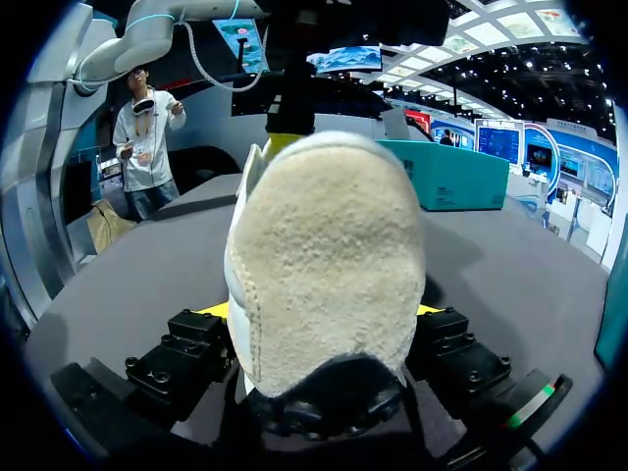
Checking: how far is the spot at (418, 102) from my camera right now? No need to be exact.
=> Roughly 4.8 m.
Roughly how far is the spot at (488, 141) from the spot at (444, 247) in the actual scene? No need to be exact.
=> That's roughly 6.8 m.
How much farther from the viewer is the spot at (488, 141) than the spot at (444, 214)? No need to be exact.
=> Just about 3.9 m.
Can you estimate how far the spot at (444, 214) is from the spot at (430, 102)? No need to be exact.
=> Around 6.6 m.
